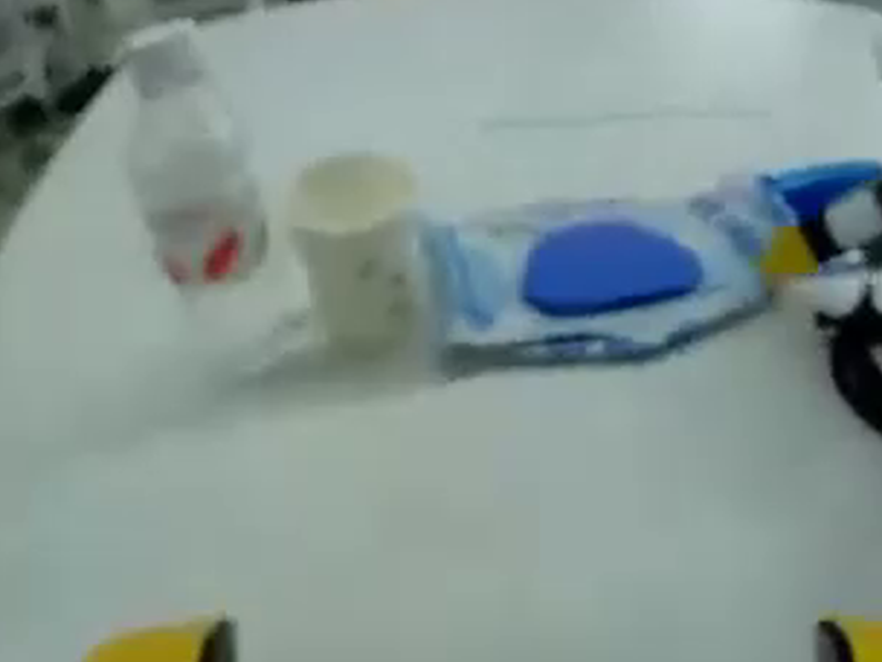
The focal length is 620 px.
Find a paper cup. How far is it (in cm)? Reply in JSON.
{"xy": [355, 201], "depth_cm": 27.6}
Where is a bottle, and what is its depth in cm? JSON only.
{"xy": [192, 187], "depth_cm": 22.2}
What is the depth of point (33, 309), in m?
0.338
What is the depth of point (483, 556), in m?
0.242
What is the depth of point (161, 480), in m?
0.257
